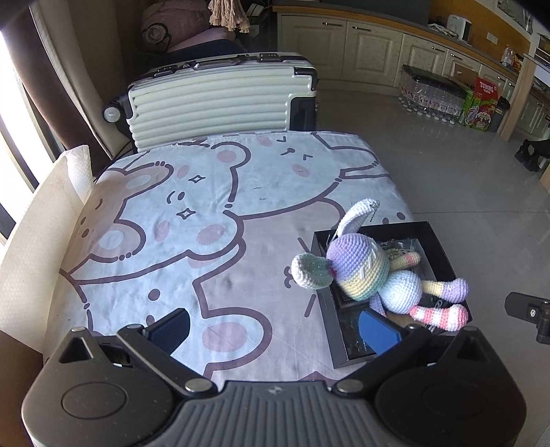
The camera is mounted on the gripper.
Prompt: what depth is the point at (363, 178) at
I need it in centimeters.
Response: It's about 50 cm away.

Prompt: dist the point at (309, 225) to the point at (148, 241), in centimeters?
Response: Best guess: 28 cm.

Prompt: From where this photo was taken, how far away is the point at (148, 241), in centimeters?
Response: 42 cm or so.

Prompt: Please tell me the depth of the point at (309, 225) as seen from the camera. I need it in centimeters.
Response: 43 cm, roughly.

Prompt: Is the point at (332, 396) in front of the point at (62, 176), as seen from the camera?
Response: Yep

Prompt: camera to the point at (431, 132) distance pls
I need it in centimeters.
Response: 99 cm or so.

